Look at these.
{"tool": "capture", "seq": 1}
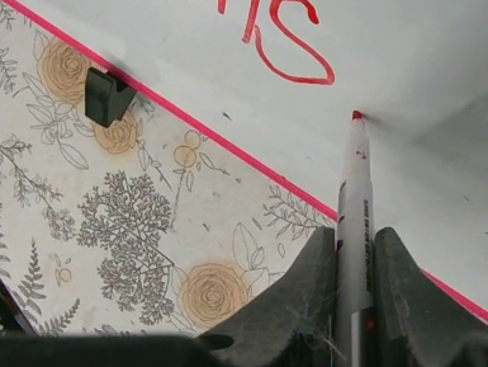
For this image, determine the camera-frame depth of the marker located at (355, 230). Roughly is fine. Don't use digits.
five inches

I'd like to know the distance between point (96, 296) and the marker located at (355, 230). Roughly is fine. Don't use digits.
nine inches

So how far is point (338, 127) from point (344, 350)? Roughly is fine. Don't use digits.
four inches

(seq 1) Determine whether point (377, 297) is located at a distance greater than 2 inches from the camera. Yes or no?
yes

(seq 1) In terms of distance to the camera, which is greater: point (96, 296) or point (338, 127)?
point (96, 296)

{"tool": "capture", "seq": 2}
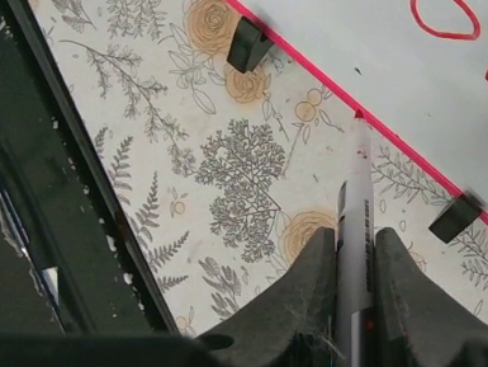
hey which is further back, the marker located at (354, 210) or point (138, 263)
point (138, 263)

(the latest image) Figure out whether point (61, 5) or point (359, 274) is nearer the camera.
point (359, 274)

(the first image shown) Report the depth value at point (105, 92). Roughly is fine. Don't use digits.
eleven inches

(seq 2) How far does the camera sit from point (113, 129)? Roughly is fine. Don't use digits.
fifteen inches

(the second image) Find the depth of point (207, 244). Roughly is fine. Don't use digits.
fourteen inches

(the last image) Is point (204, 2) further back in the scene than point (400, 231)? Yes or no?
yes

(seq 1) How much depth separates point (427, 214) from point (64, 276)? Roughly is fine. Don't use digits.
six inches

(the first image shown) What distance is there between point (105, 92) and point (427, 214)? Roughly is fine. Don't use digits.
six inches

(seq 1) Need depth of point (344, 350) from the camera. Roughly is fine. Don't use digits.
four inches

